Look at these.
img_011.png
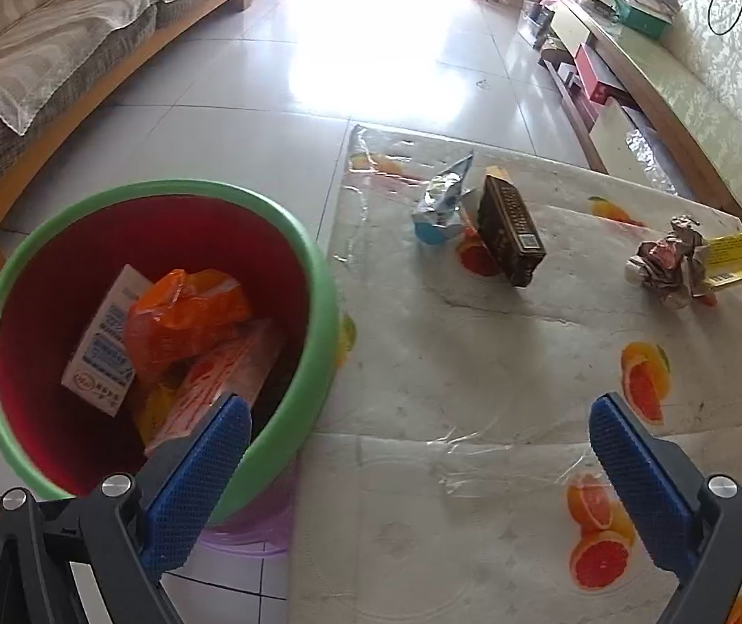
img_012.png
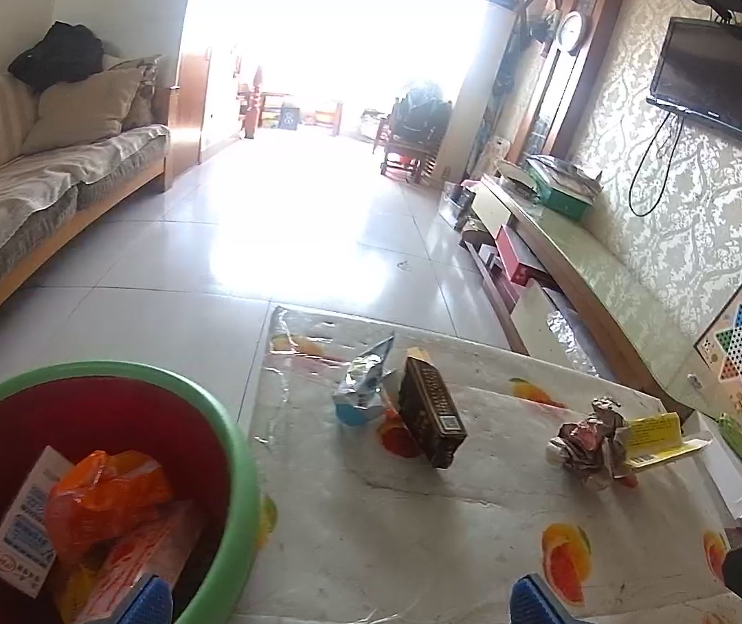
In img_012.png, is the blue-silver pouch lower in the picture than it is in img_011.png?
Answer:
yes
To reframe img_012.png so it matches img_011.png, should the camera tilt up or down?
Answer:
down
